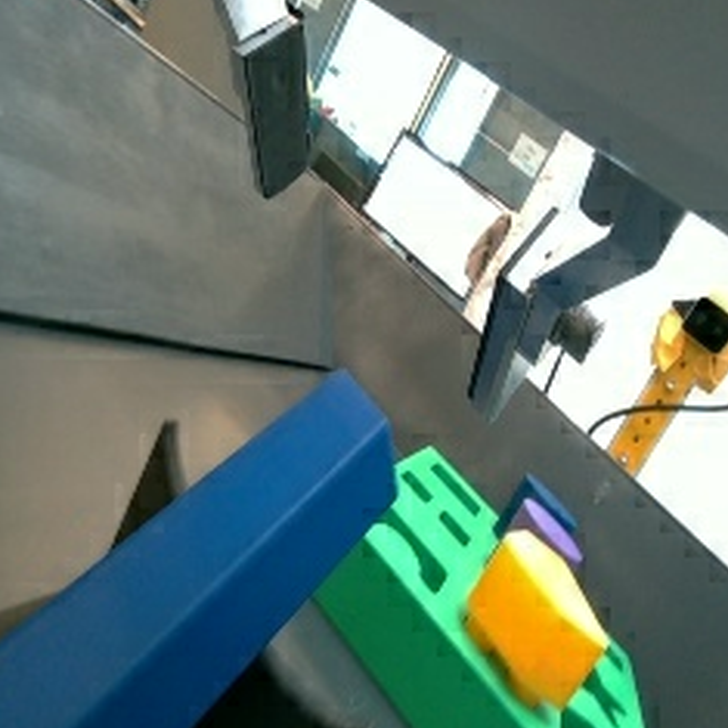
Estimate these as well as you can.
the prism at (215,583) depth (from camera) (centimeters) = 13.6
